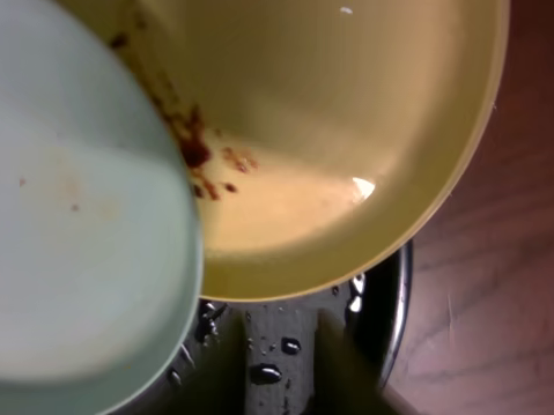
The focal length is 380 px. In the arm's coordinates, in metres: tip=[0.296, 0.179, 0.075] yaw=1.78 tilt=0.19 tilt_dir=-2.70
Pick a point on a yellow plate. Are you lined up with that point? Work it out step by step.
Yellow plate: pixel (339, 86)
Where the gripper would land: (283, 247)
Offset right in the picture ≈ 0.020 m
Offset up in the picture ≈ 0.066 m
Picture right, in the arm's axes = (cos(yaw), sin(yaw)) = (cos(1.78), sin(1.78)) = (-0.208, 0.978)
Picture up, in the arm's axes = (-sin(yaw), cos(yaw)) = (-0.978, -0.208)
Move = offset right × picture right + offset up × picture up = 0.020 × (-0.208, 0.978) + 0.066 × (-0.978, -0.208) = (-0.069, 0.006) m
New position = tip + move = (0.296, 0.179) + (-0.069, 0.006) = (0.227, 0.185) m
Length of the move = √((-0.069)² + 0.006²) = 0.069 m
Lined up (within 0.02 m)? 0.069 ≥ 0.02, so no
